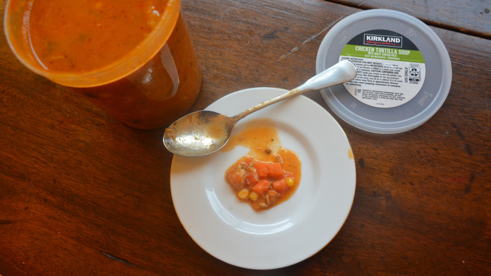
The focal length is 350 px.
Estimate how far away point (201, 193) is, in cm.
28.4
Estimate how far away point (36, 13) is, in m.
0.226
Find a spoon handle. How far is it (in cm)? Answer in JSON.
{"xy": [311, 84], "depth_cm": 30.1}
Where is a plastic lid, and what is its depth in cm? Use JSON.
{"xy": [386, 71], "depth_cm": 31.6}
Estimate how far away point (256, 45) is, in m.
0.327
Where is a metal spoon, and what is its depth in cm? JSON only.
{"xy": [220, 126], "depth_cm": 28.9}
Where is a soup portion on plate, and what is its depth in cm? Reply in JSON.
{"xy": [263, 167], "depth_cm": 29.5}
